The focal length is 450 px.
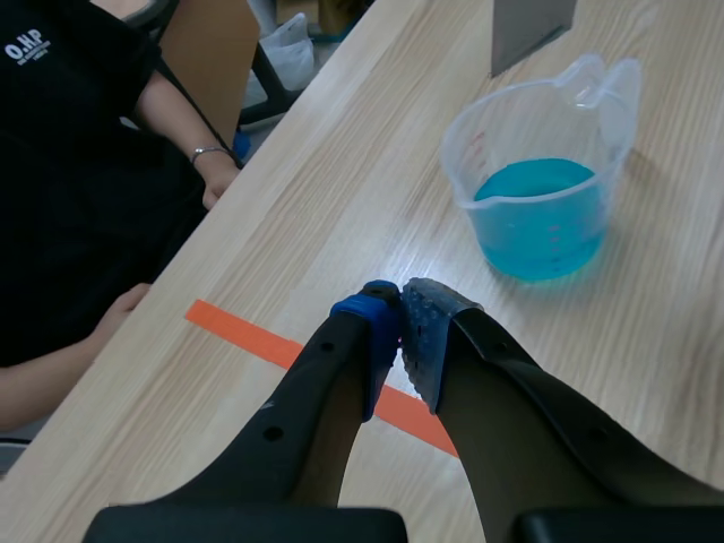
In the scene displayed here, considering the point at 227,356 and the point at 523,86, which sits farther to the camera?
the point at 227,356

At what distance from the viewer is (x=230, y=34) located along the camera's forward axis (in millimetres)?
1299

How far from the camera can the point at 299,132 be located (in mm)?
461

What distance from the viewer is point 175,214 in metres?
0.595

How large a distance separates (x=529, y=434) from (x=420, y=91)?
41.2 cm

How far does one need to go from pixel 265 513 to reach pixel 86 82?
67.3cm

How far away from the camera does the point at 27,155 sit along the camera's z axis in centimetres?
48.4

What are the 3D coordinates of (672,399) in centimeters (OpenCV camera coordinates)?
(15.2, 5.9, 21.7)

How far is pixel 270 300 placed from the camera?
0.348 metres

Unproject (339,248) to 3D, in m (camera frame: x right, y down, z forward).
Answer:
(-0.020, -0.026, 0.352)

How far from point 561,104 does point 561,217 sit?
7.9cm

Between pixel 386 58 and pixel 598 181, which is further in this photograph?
pixel 386 58

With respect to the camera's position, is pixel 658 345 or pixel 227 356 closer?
pixel 658 345

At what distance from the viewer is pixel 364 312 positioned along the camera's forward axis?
0.103 m

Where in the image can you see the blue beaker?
(545, 172)

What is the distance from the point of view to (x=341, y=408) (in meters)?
0.084

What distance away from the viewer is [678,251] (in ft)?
0.840

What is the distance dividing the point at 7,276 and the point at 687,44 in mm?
675
